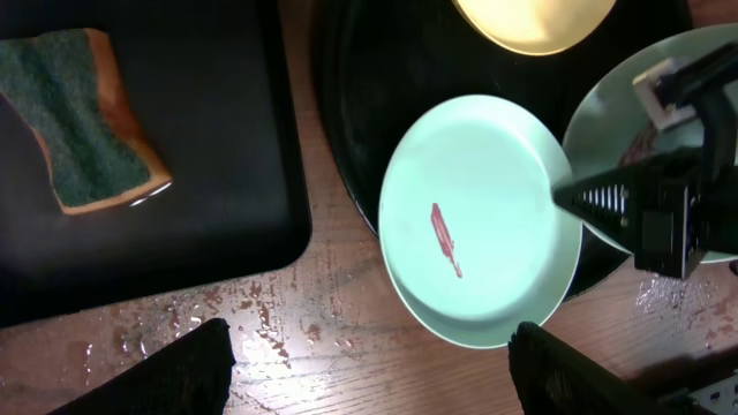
In a horizontally flipped print of this photo, which half, right or left, should you tell a friend to check for the sponge?
Right.
Suppose the picture is rotated 180 degrees. Which side of the gripper would the sponge then be on, left or right?
Right.
